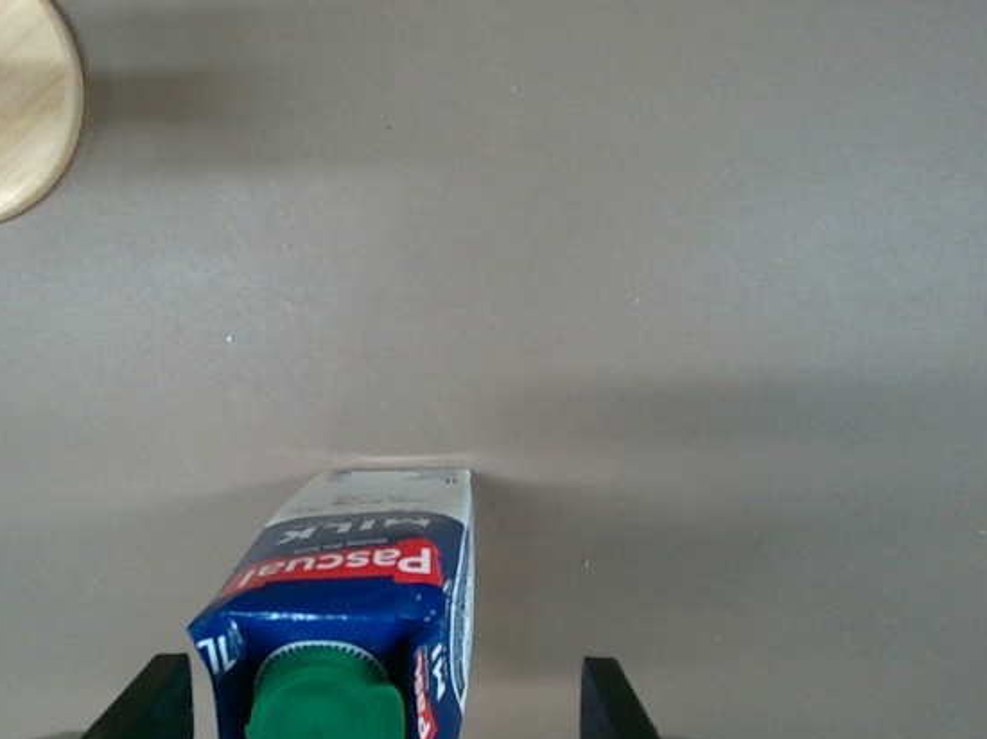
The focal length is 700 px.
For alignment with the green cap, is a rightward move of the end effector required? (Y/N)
N
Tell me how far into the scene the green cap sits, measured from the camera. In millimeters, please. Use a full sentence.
From the lens, the green cap is about 154 mm away.
